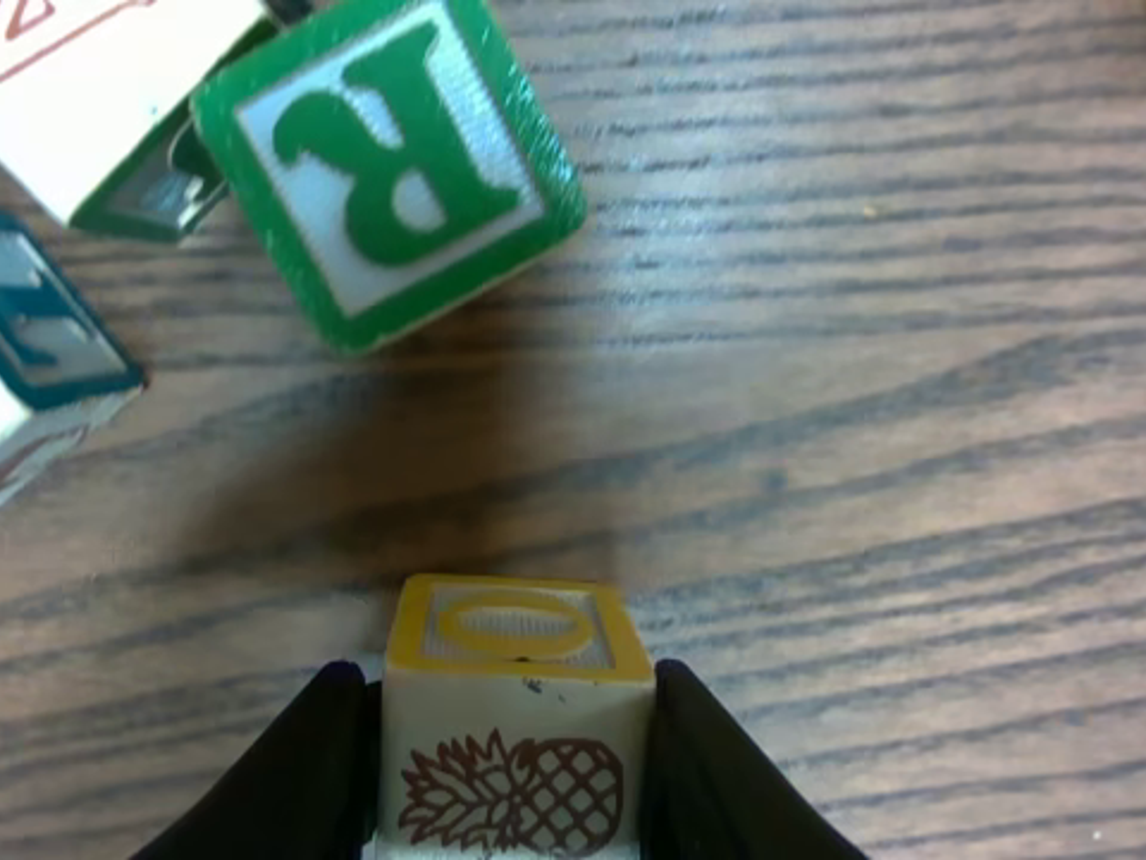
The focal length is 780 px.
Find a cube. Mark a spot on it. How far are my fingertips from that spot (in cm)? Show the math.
Where the fingertips would meet: pixel (477, 706), depth ≈ 9.5 cm
Cube: pixel (378, 134), depth ≈ 7.5 cm
Forward = object depth − fingertip depth = 7.5 − 9.5 = -2.0 cm
Right of the fingertips ≈ -0.9 cm
Down from the fingertips ≈ -6.2 cm
Distance = √(forward² + right² + down²) = √((-2.0)² + (-0.9)² + (-6.2)²) = 6.6 cm
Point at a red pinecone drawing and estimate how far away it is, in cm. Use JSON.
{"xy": [526, 796], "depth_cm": 7.8}
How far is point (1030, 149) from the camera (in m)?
0.103
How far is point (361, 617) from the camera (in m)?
0.115
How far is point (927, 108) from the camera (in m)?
0.103
